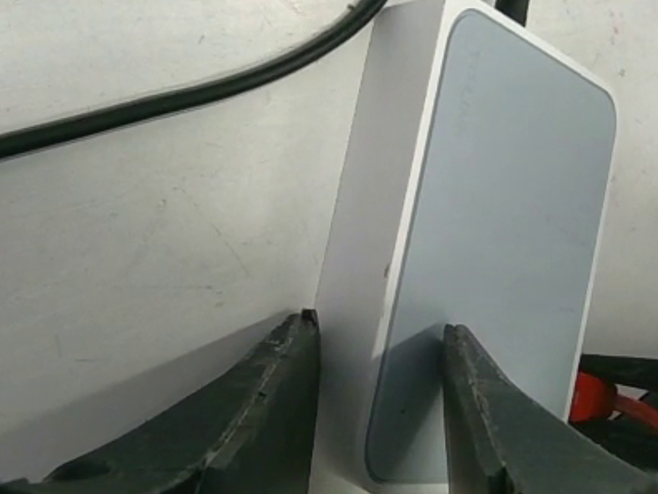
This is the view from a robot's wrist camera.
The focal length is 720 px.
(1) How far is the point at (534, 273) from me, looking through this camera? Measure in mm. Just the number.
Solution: 165
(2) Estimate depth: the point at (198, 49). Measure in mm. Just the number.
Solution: 136
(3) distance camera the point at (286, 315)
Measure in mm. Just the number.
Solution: 152
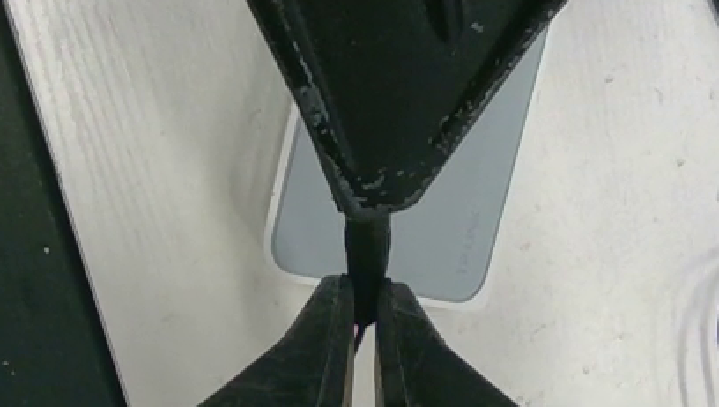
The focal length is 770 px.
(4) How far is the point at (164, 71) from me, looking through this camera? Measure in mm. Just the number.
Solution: 221
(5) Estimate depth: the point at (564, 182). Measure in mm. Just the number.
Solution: 250
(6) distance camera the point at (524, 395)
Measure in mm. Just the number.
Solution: 259
